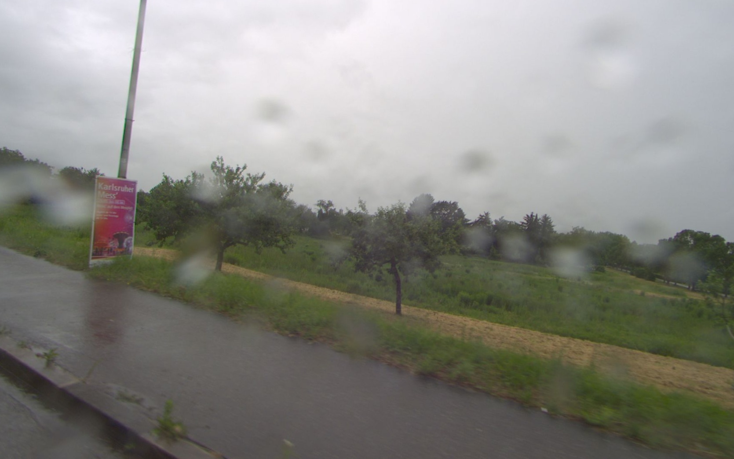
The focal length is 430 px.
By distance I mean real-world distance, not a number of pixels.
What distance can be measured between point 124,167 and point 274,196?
1619cm

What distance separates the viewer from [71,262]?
821 centimetres

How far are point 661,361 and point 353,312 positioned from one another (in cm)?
1402

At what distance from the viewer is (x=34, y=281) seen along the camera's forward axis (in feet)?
21.9

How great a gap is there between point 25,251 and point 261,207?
14.3 m

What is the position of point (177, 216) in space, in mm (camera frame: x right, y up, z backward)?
(-9478, 608, -21983)

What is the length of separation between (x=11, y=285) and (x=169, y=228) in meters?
17.6

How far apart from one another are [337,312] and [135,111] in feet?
33.7

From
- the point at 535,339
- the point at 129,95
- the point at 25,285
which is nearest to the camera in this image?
the point at 25,285

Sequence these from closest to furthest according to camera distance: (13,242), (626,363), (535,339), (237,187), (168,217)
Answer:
(13,242) < (626,363) < (535,339) < (168,217) < (237,187)

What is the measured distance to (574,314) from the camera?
3254 centimetres

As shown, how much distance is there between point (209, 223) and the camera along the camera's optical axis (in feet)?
73.4

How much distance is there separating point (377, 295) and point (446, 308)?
197 inches

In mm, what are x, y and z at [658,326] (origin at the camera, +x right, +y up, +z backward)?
(19134, -6153, -28085)

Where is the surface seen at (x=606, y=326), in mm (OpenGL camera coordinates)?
(15121, -5874, -27028)

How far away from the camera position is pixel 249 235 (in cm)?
2612

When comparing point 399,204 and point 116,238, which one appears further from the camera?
point 399,204

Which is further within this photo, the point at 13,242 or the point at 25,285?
the point at 13,242

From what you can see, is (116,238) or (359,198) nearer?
(116,238)

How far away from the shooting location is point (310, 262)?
3981 cm

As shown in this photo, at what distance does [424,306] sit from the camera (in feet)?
97.7

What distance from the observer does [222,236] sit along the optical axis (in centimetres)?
2614

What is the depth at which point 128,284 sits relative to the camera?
7.00 m
